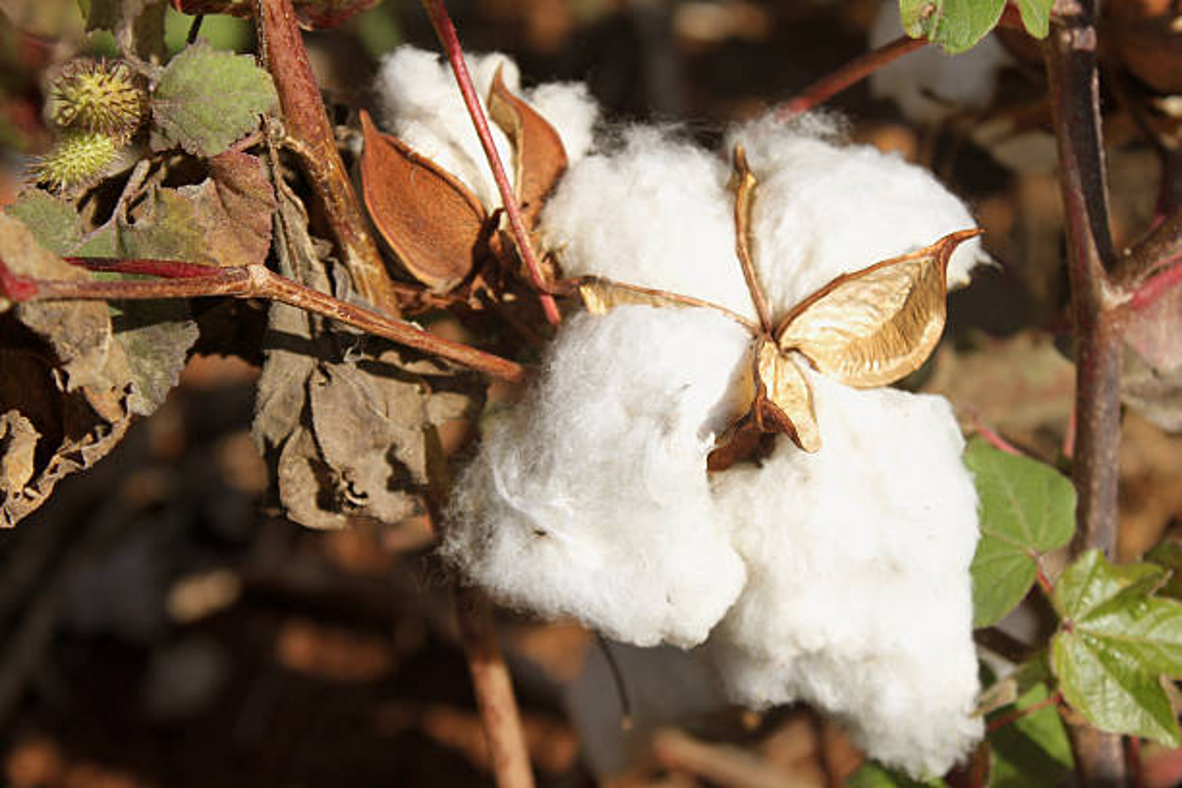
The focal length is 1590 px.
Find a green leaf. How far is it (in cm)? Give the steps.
Pixel: (1014, 526)
Opposite edges: (997, 620), (1024, 458)
Size in pixels = √((1024 − 997)² + (620 − 458)²) = 164 px
Real size ≈ 2.4 cm
Depth = focal length × real size ÷ size in pixels = 1590 × 2.4 ÷ 164 = 23.3 cm
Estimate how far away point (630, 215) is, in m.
0.203
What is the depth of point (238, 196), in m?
0.192
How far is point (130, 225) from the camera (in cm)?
19.2
